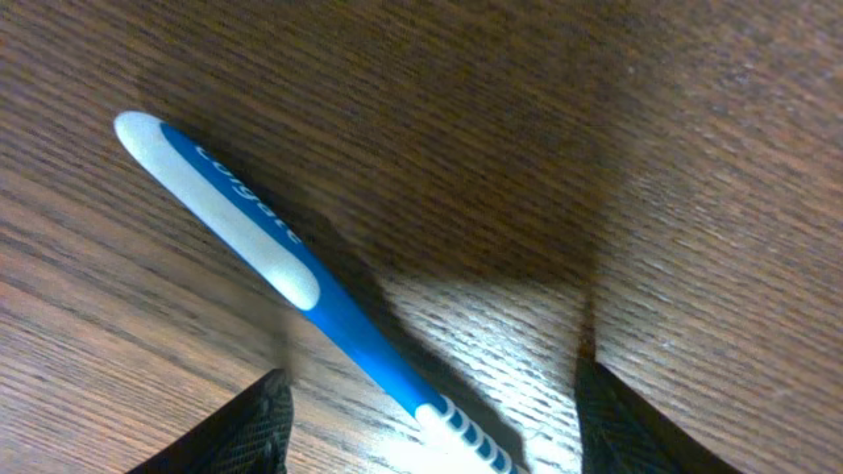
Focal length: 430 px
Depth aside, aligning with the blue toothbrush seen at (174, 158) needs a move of 4.3 centimetres left and 5.2 centimetres up.
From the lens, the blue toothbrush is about 7.6 centimetres away.
